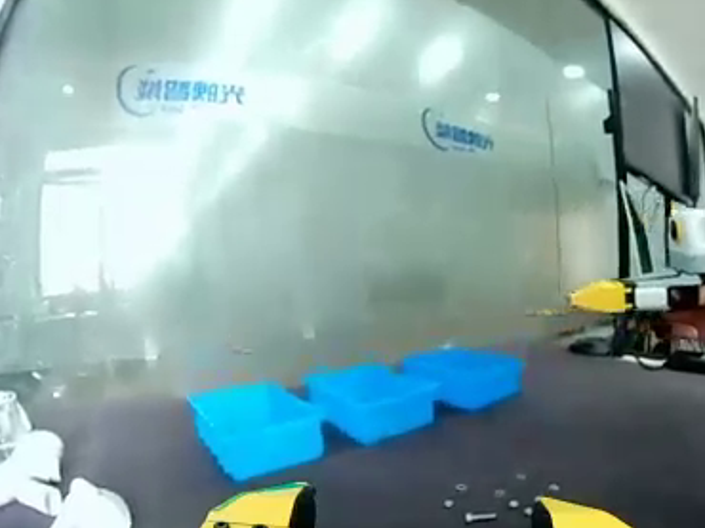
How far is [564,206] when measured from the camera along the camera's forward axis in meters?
1.175

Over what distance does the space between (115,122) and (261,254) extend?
1.186 ft

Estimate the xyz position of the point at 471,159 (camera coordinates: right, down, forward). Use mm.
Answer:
(288, -270, 962)

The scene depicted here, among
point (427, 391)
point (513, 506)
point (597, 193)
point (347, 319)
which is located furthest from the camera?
point (597, 193)

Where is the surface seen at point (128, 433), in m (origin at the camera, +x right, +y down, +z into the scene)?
(-0.329, 0.218, 0.471)

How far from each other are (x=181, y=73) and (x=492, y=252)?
829 millimetres

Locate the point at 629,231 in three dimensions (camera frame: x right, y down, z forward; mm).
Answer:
(670, -104, 823)

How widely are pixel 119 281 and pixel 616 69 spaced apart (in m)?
1.038

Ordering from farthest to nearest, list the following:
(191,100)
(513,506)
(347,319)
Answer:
(347,319)
(191,100)
(513,506)

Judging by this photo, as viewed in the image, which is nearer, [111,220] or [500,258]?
[111,220]

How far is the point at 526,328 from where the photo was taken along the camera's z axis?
41.86 inches

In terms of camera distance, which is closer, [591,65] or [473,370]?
[473,370]

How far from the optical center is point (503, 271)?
3.339ft

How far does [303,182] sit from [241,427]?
17.58 inches

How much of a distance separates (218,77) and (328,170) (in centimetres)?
28.6

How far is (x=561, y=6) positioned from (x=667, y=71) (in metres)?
1.488

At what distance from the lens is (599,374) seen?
61.3 centimetres

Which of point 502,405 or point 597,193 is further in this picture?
point 597,193

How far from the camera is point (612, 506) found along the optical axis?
0.767ft

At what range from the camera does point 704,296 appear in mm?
272

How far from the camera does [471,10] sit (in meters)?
0.979

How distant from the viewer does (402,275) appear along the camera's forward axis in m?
0.852

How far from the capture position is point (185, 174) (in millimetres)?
633
